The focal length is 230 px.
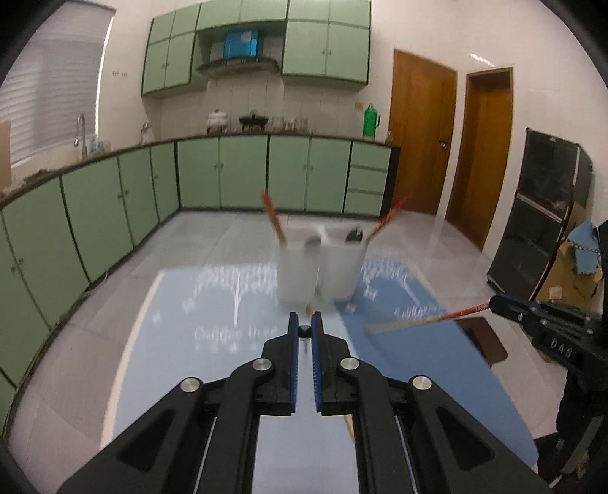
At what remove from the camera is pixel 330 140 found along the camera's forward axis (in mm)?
1844

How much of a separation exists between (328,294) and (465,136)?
294.1 centimetres

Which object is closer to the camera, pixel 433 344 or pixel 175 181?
pixel 433 344

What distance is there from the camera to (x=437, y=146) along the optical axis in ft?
7.471

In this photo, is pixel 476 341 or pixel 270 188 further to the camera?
pixel 270 188

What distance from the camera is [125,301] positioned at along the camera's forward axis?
3.298ft

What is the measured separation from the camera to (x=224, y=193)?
2107 millimetres

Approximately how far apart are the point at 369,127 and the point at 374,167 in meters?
0.392

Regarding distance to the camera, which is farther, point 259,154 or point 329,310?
point 259,154

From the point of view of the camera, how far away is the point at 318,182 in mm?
2053

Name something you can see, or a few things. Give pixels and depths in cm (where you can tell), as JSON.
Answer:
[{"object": "bench", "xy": [189, 342], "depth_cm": 30.8}, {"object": "red-ended wooden chopstick", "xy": [425, 320]}]

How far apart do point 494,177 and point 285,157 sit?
7.209 ft

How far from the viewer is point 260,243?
5.529 feet

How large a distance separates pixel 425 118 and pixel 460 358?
9.255 ft

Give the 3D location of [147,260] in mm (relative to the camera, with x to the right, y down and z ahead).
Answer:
(-1096, 13, 1369)

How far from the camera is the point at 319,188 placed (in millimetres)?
2084

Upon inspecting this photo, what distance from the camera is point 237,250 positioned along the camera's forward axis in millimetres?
1577

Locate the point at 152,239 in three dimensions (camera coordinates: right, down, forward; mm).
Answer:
(-1256, -154, 1630)
